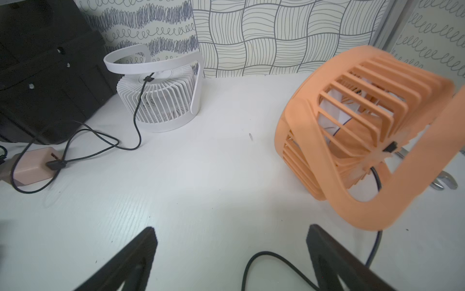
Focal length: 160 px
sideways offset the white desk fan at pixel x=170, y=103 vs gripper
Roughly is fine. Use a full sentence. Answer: The lateral offset of the white desk fan from the gripper fingertips is 10 centimetres to the left.
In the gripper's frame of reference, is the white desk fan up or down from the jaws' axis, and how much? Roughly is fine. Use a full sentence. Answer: In end-effector coordinates, the vertical delta from the gripper's pointing axis to the white desk fan is 2 centimetres up.
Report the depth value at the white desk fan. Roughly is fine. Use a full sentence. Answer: The scene depth at the white desk fan is 27 centimetres.
